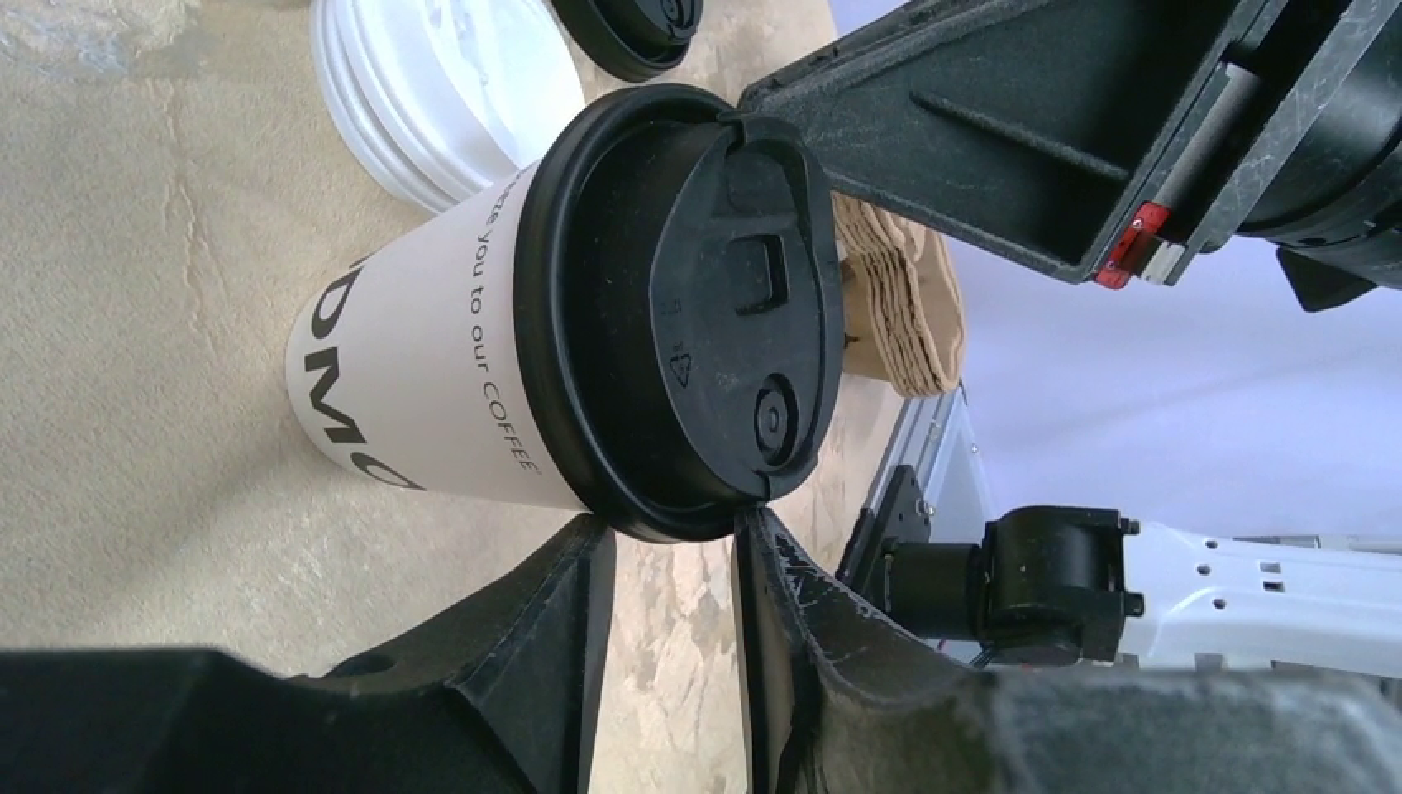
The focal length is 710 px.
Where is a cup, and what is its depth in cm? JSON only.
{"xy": [571, 354], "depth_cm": 11.5}
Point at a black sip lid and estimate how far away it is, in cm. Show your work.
Location: (678, 282)
Endpoints: (666, 87), (691, 540)
Apparent span = sqrt((691 - 666)^2 + (540 - 87)^2) = 454 px
Actual span ≈ 8.1 cm
Distance from the camera = focal length * actual span / apparent span = 710 * 8.1 / 454 = 12.7 cm
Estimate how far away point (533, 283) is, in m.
0.110
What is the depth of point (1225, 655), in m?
0.360
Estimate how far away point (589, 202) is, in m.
0.116
